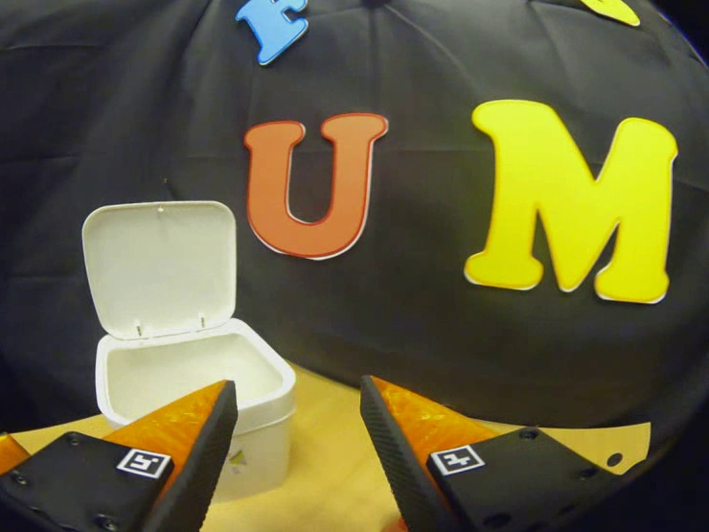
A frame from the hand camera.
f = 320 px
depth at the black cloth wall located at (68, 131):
46.1 cm
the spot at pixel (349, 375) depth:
59.6 cm
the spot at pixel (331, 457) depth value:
43.9 cm
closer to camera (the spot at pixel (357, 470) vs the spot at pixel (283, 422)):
the spot at pixel (283, 422)
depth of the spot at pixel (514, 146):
37.1 cm
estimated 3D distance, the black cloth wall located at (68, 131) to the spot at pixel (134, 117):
23.3 cm
